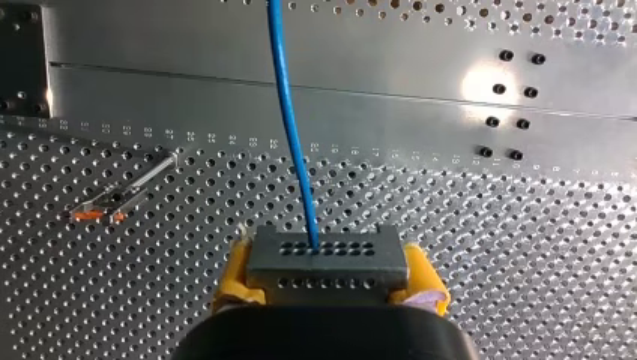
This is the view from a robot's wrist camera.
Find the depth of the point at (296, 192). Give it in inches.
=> 17.9
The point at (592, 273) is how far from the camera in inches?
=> 19.1
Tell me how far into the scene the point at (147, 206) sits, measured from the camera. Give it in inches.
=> 18.0
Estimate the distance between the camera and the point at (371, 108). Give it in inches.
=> 16.9
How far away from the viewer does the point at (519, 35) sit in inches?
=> 16.2
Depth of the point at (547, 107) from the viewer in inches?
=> 17.0
